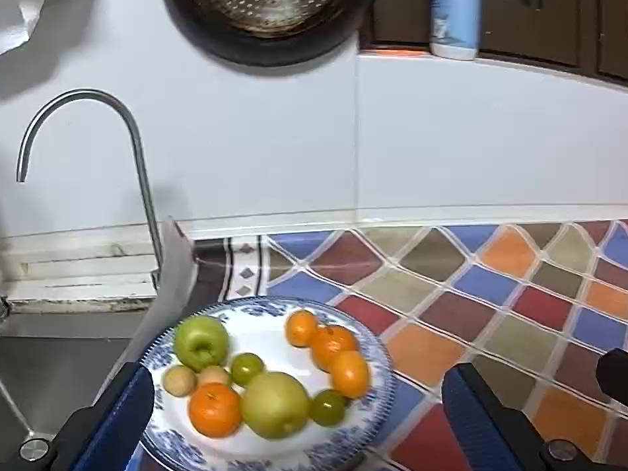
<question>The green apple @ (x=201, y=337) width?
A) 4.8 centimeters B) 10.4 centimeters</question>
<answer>A</answer>
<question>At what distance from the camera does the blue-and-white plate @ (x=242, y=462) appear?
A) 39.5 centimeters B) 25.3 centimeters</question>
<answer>B</answer>
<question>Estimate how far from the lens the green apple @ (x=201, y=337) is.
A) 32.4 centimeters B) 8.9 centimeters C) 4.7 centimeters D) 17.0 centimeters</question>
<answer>A</answer>
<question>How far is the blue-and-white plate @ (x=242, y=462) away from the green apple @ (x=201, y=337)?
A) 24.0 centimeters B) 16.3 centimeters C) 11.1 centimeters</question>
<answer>C</answer>
